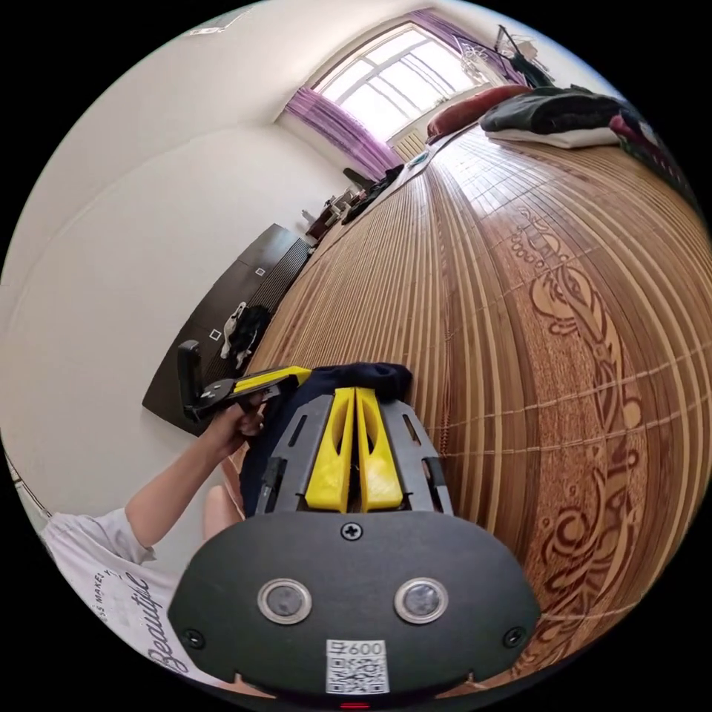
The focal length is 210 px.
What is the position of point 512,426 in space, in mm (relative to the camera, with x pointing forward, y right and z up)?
(98, 91, -36)

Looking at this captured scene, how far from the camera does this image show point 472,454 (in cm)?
11.4

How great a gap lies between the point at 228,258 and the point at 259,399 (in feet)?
7.234

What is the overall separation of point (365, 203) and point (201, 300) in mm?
1602

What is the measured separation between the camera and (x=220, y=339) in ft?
5.199

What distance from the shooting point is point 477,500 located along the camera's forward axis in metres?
0.094

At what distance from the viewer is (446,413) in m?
0.153

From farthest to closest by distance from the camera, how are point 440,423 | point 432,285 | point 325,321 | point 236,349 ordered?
point 236,349, point 325,321, point 432,285, point 440,423

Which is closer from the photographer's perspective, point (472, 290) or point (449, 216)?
point (472, 290)

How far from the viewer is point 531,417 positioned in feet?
0.293

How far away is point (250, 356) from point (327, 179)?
11.661 ft

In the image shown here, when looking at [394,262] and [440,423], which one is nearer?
[440,423]

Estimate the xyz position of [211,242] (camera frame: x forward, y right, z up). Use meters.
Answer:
(1.620, -1.497, 1.267)

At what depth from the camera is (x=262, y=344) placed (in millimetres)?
1241

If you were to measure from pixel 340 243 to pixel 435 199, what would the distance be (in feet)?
2.272

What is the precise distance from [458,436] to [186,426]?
190.8cm

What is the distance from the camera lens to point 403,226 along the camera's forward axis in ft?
1.503

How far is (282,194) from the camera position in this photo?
2.225 meters

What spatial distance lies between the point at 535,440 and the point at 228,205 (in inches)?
118.02

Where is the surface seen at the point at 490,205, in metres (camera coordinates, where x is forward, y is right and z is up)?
(0.194, 0.182, 0.213)

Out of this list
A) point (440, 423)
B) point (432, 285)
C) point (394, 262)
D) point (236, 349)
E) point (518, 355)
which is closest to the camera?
point (518, 355)

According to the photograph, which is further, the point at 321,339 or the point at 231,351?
the point at 231,351

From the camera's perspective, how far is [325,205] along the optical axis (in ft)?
7.938
